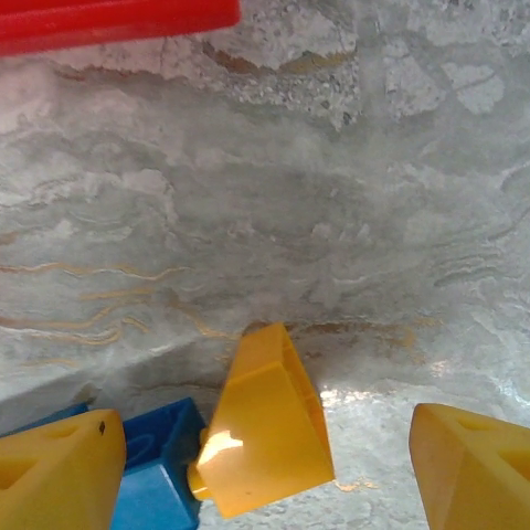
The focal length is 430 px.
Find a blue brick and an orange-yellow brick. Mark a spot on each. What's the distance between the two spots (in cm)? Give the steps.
Blue brick: pixel (157, 464), depth ~ 10.0 cm
Orange-yellow brick: pixel (267, 424), depth ~ 9.4 cm
Gap in the image plane ~ 2.8 cm
Depth gap = 10.0 - 9.4 = 0.6 cm
Total distance = sqrt(gap in the image plane**2 + depth gap**2) = sqrt(2.8**2 + 0.6**2) = 2.9 cm
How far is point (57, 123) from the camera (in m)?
0.119
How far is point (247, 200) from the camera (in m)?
0.120
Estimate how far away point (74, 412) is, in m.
0.131
